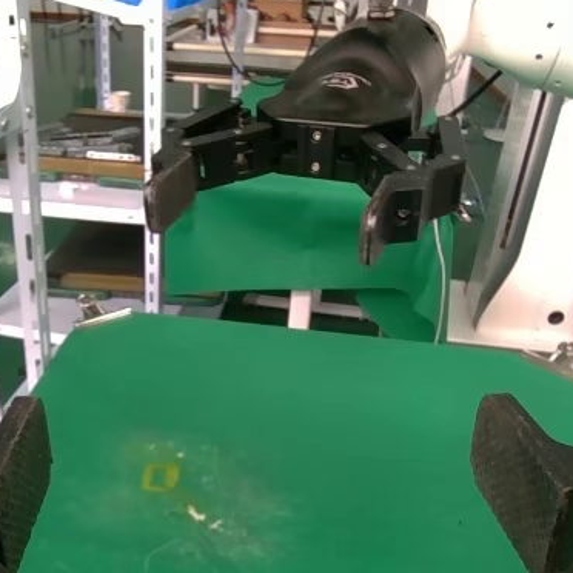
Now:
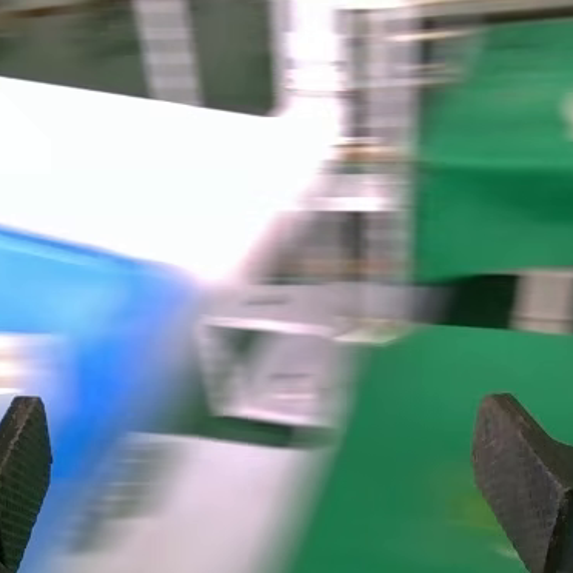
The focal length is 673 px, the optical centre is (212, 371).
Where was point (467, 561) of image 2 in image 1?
[122, 514]
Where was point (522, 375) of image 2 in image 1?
[218, 353]
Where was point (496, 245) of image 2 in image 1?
[245, 262]
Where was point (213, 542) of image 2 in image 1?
out of view
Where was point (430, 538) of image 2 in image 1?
[92, 494]
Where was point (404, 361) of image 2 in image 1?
[111, 336]
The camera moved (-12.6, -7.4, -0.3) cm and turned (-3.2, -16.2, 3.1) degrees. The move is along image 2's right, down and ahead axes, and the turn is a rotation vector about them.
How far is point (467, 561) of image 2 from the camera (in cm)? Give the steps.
In image 1: (122, 514)
Lens distortion: small
With the camera's turn undone = (122, 514) rotated by (3.2, 16.2, -3.1) degrees = (320, 475)
Parallax in x = 320 − 467 = -147 px
Pixels from centre = 320 − 212 = 108 px
Depth = (focal length × move right − pixels from centre × move ahead) ÷ parallax = (673 × (-12.6) − 108 × (-0.3)) ÷ (-147) = (-8479.8 − (-32.4)) ÷ (-147) = -8447.4 ÷ (-147) = 57.5 cm
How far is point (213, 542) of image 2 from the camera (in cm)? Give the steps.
In image 1: out of view, so can't triangulate
Depth ≈ 78.1 cm
